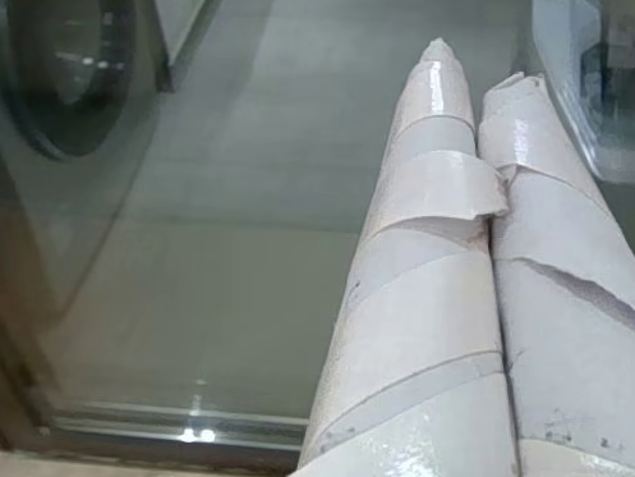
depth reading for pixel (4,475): 53.9 in.
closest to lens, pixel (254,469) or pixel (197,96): Pixel (197,96).
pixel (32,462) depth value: 54.2 in.
